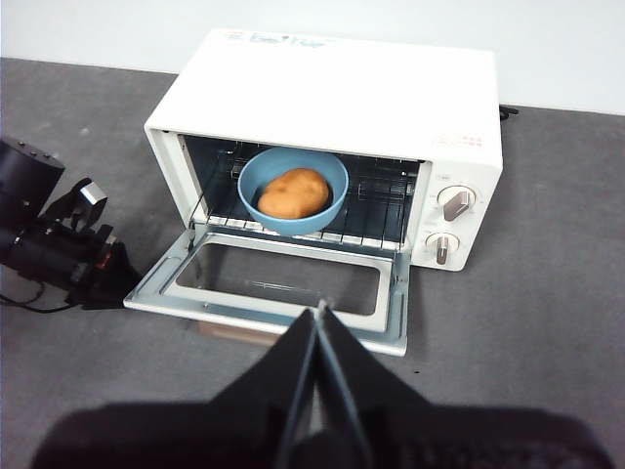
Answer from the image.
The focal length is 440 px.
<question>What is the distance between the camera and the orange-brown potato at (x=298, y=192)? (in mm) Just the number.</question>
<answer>480</answer>
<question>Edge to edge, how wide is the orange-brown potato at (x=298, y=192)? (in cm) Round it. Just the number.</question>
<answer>7</answer>
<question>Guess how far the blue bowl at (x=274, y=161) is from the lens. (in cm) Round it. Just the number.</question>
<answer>50</answer>
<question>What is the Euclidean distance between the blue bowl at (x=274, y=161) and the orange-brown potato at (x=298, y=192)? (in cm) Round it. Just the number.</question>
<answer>5</answer>
